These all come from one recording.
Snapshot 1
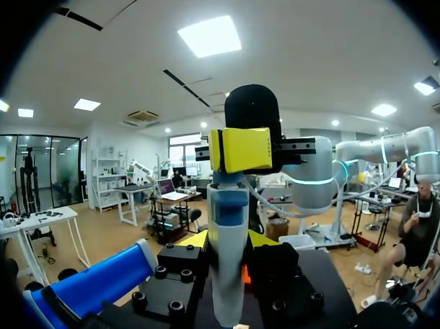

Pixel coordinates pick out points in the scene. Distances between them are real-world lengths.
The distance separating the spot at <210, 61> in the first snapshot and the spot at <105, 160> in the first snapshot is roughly 375 cm.
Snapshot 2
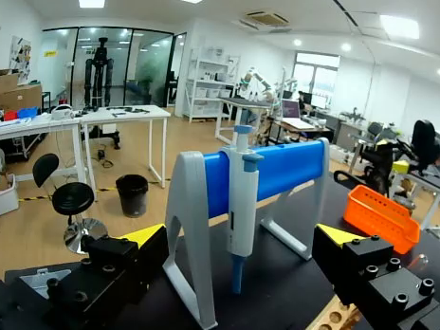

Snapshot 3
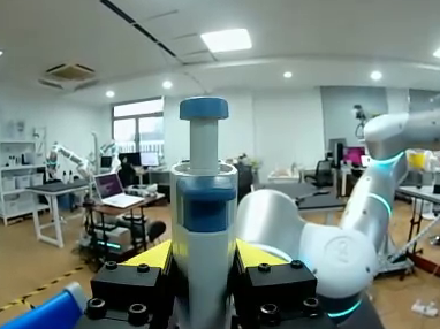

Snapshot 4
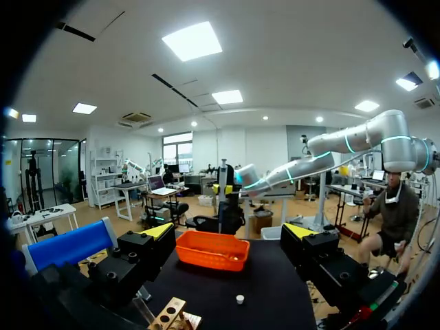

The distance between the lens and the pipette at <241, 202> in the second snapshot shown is 20 cm.
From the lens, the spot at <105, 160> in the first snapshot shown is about 344 cm away.
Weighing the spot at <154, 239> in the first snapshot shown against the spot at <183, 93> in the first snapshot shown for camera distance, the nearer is the spot at <154, 239> in the first snapshot shown.
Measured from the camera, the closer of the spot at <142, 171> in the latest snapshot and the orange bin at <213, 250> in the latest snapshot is the orange bin at <213, 250> in the latest snapshot.
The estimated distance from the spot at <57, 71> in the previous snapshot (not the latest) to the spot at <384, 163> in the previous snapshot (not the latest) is 435 cm.
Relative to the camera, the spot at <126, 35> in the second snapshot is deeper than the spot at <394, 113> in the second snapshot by 87 cm.
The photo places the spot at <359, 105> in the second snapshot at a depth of 417 cm.
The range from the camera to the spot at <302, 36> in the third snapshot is 278 cm.
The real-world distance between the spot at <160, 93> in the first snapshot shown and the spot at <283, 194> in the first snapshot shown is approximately 282 cm.
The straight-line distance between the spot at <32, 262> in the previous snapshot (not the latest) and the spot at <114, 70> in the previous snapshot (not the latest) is 325 cm.
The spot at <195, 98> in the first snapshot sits 306 cm from the camera.
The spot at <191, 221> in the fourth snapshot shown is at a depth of 189 cm.
